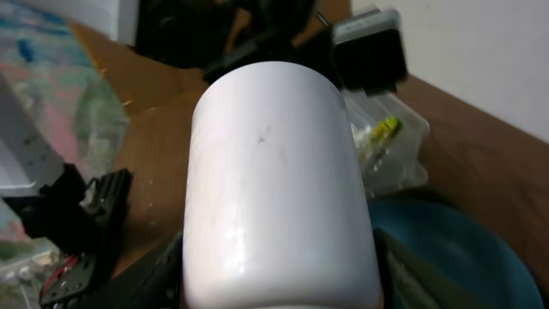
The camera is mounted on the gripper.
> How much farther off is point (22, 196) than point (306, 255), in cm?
28.0
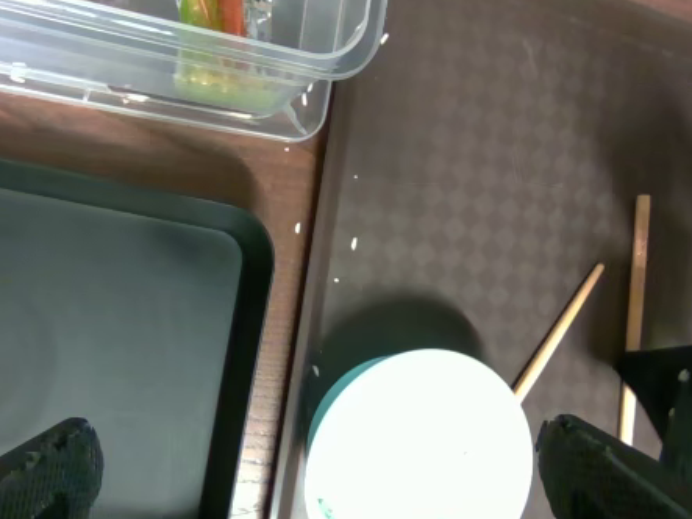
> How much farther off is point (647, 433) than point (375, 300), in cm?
6.0
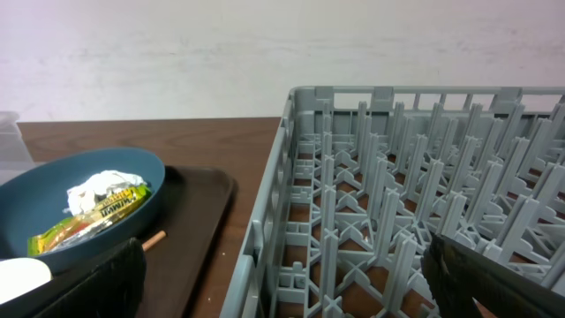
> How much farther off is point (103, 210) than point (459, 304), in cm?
25.1
